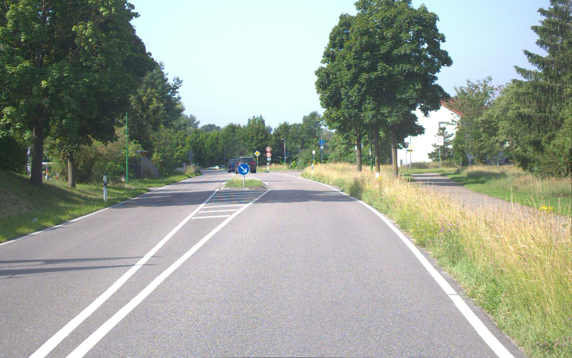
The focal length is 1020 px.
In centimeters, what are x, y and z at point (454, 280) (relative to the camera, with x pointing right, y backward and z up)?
(217, -1299, -133)

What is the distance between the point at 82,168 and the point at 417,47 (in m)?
17.4

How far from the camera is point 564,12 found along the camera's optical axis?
64712mm

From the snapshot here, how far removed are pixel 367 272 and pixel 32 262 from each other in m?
5.30

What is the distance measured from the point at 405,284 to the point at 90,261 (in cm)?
533

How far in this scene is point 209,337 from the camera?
8.67 metres

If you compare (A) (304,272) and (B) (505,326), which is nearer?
(B) (505,326)

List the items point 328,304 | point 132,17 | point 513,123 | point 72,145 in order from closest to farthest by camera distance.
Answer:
point 328,304
point 132,17
point 72,145
point 513,123

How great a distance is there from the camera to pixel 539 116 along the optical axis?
63.6m

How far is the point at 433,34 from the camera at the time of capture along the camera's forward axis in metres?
51.8

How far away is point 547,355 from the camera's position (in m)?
7.90

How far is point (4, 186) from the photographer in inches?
1288

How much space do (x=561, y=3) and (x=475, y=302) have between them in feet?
186

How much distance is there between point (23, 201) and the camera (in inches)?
1240

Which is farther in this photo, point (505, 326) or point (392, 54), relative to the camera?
point (392, 54)

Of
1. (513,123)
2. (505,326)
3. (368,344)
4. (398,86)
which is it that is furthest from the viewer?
(513,123)

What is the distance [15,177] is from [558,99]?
40.3 metres

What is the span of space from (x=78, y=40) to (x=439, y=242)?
85.2 feet

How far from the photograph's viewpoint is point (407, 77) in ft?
166

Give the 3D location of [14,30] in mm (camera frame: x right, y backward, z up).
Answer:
(-8801, -33344, 4683)

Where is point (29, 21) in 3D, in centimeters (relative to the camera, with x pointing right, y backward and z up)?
(-859, -3438, 516)

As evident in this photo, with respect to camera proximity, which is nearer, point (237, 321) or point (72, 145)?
point (237, 321)

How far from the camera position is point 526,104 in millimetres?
77483
